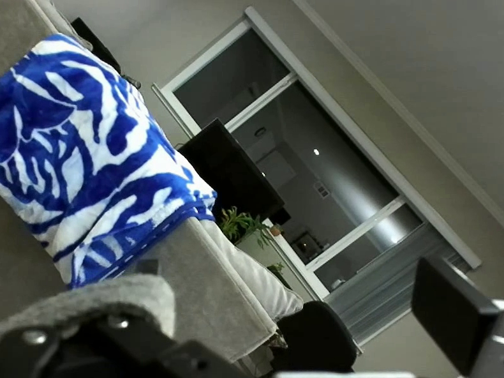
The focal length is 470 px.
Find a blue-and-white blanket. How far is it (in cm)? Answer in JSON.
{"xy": [58, 135], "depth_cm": 114.7}
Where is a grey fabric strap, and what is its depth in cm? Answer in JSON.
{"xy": [134, 295], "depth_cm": 12.6}
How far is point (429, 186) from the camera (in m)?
4.005
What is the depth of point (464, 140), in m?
3.626
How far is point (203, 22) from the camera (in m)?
4.550
